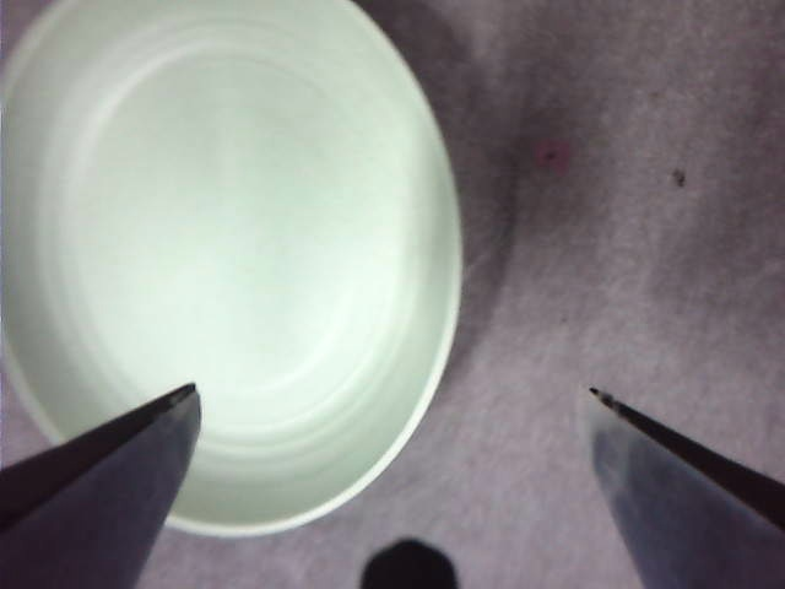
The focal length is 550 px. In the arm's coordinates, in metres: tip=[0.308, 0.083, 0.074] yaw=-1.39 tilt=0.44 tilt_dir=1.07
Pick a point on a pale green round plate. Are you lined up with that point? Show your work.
Pale green round plate: pixel (229, 215)
Going straight down, the gripper lands at: (463, 350)
Error right in the picture ≈ -0.093 m
Error up in the picture ≈ 0.047 m
Picture right, in the arm's axes = (cos(yaw), sin(yaw)) = (cos(-1.39), sin(-1.39)) = (0.180, -0.984)
Picture up, in the arm's axes = (-sin(yaw), cos(yaw)) = (0.984, 0.180)
Move = error right * picture right + error up * picture up = -0.093 * (0.180, -0.984) + 0.047 * (0.984, 0.180) = (0.030, 0.100) m
Goal = tip + move = (0.308, 0.083) + (0.030, 0.100) = (0.338, 0.183) m
Length of the move = sqrt(0.030^2 + 0.100^2) = 0.104 m
Lined up (within 0.02 m)? 0.104 >= 0.02, so no
